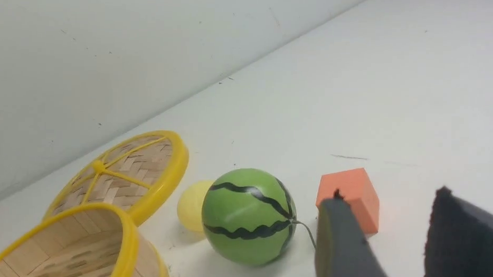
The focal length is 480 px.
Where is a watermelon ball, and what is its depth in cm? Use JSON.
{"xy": [249, 213], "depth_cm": 35.9}
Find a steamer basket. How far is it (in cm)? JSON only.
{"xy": [85, 257], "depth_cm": 49.5}
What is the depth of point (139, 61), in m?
0.763
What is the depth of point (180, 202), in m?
0.475
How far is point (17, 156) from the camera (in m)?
0.828
